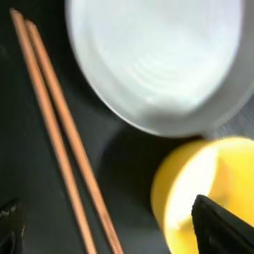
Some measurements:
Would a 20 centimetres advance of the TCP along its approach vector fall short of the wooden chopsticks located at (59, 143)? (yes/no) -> No
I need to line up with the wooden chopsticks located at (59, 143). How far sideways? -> Left 41 millimetres
